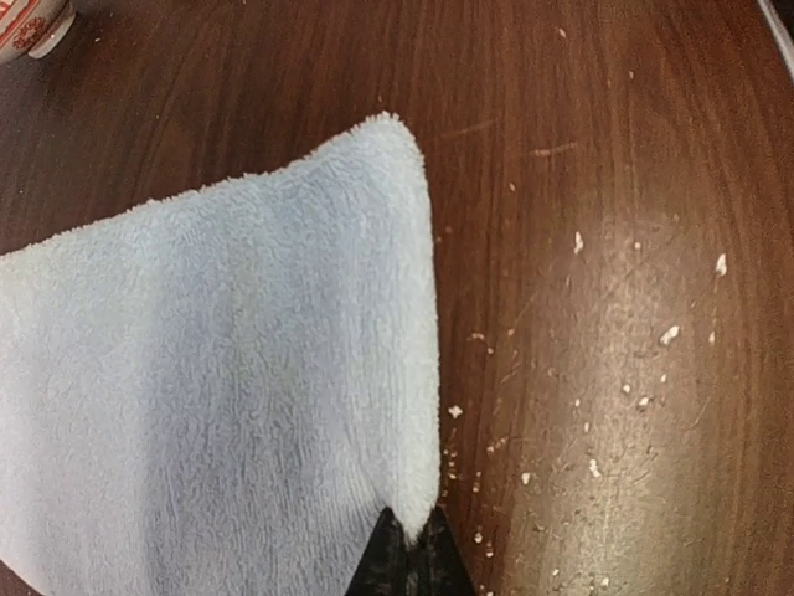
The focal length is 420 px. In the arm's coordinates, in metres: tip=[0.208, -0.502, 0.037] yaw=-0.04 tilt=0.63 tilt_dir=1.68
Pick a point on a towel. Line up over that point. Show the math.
Towel: at (223, 373)
Spot straight below the gripper: (419, 504)
Offset right in the image: about -0.059 m
Offset up in the image: about 0.038 m
Image right, in the arm's axes = (cos(yaw), sin(yaw)) = (cos(-0.04), sin(-0.04)) = (0.999, -0.040)
Image up, in the arm's axes = (-sin(yaw), cos(yaw)) = (0.040, 0.999)
Move = offset right * image right + offset up * image up = -0.059 * (0.999, -0.040) + 0.038 * (0.040, 0.999) = (-0.057, 0.040) m
Target = tip + move = (0.208, -0.502) + (-0.057, 0.040) = (0.151, -0.462) m
Distance to move = sqrt((-0.057)^2 + 0.040^2) = 0.070 m
Lined up before the move (within 0.02 m)? 0.070 >= 0.02, so no
